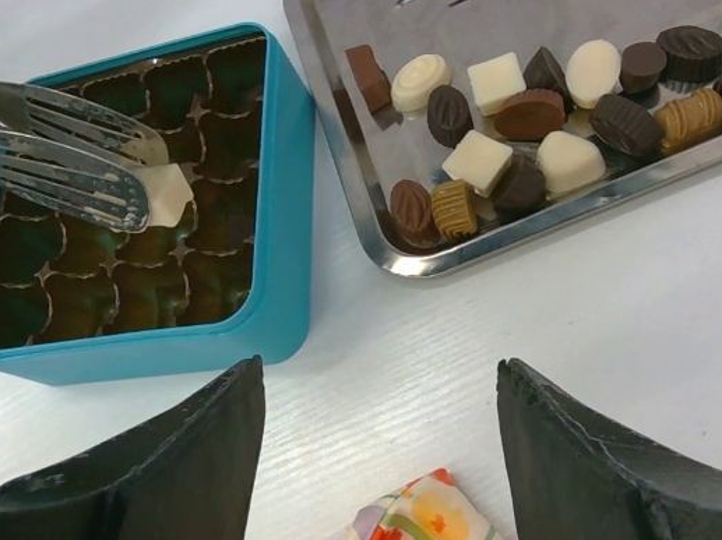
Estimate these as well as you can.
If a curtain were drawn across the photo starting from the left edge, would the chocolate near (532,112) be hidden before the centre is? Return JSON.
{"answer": "no"}

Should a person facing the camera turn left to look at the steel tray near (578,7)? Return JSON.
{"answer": "yes"}

